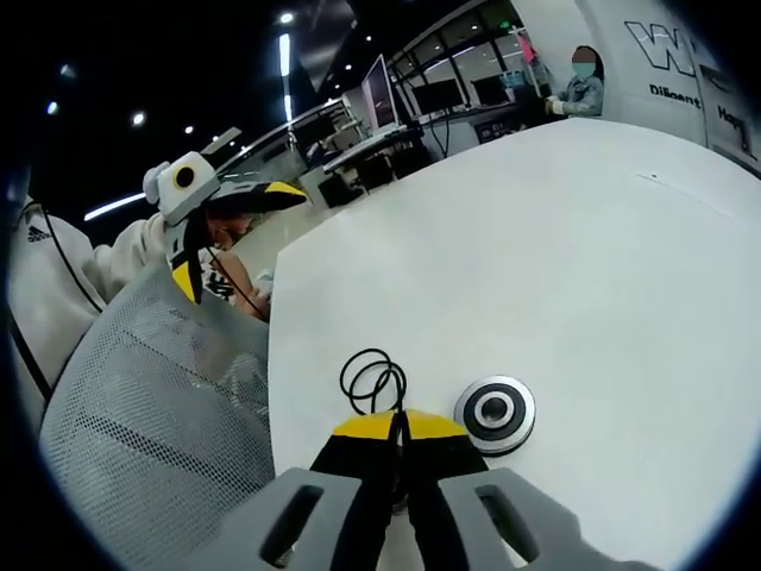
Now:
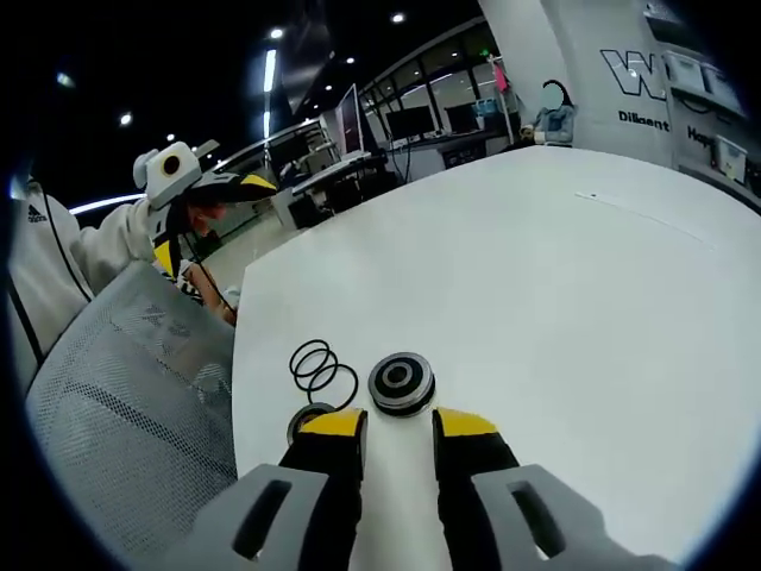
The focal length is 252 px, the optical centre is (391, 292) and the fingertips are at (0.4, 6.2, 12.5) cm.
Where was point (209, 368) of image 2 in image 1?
[242, 358]
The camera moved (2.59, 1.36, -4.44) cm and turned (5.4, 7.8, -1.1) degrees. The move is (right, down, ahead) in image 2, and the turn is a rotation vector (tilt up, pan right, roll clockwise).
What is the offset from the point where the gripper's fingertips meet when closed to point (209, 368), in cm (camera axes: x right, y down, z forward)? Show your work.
In image 1: (242, 358)
Lens distortion: too large to triangulate
Depth ≈ 23.4 cm
Right of the camera ≈ -21.8 cm
Down from the camera ≈ 9.1 cm
From the fingertips = (right, down, depth) - fingertips = (-21.8, 9.1, 23.4) - (0.4, 6.2, 12.5) = (-22.2, 2.9, 10.9) cm
Would closing now pinch that exact spot? no
